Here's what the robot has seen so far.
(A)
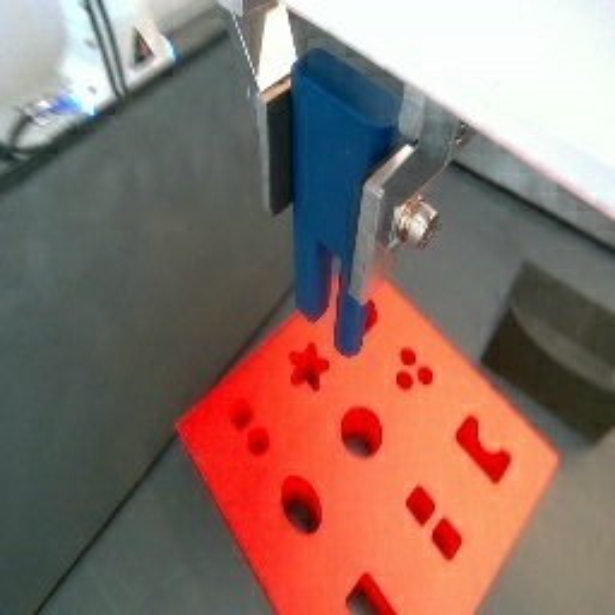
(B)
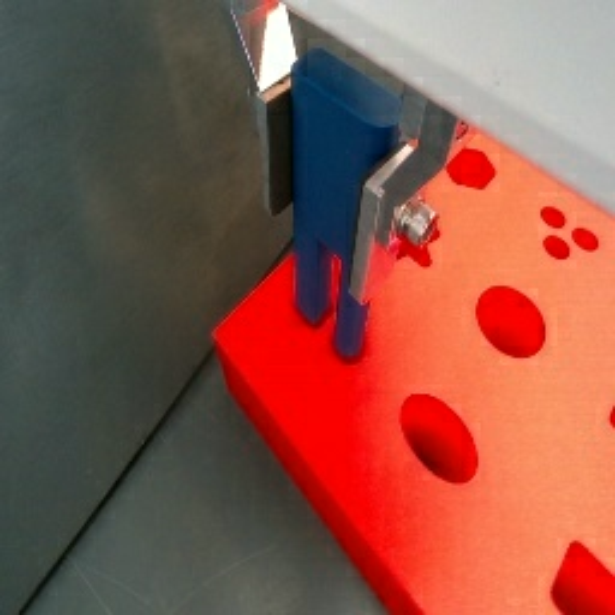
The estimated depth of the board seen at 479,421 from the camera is 6.9 in.
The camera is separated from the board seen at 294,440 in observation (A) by 12.5 in.
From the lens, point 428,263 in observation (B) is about 8.6 in away.
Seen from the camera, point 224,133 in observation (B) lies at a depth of 9.9 in.
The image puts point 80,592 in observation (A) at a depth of 12.1 in.
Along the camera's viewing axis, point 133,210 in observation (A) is 13.5 in out.
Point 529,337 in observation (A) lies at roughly 13.9 in from the camera.
